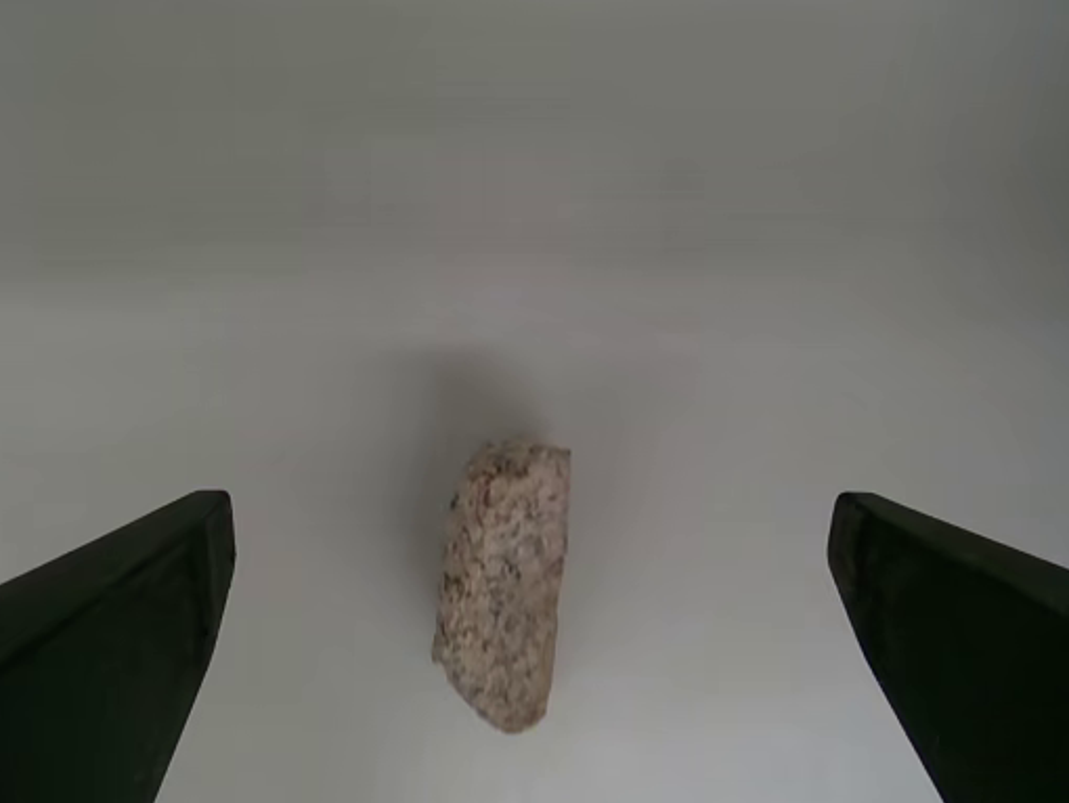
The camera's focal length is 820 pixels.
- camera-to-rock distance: 17cm.
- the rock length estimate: 6cm.
